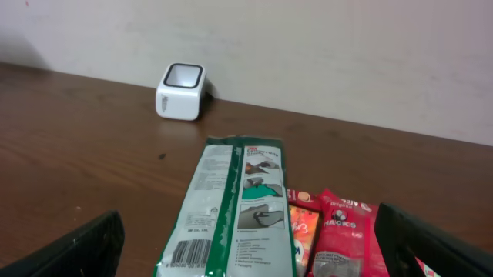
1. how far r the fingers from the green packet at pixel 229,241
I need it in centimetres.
Around 17.5 centimetres, I'd say.
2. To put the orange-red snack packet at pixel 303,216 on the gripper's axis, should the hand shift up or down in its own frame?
Go down.
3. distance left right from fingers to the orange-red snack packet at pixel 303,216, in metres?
0.068 metres to the right or so.
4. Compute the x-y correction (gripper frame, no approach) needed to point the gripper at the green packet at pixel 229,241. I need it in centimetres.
To line the gripper up with the green packet at pixel 229,241 in its own frame, it should move 1.5 centimetres to the left and 13.1 centimetres down.
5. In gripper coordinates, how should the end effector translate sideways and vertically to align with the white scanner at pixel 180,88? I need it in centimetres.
Go 13.1 centimetres to the left and 4.7 centimetres down.
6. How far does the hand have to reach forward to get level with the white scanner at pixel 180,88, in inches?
16.7 inches.
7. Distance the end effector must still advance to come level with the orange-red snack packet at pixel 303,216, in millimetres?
About 152 millimetres.
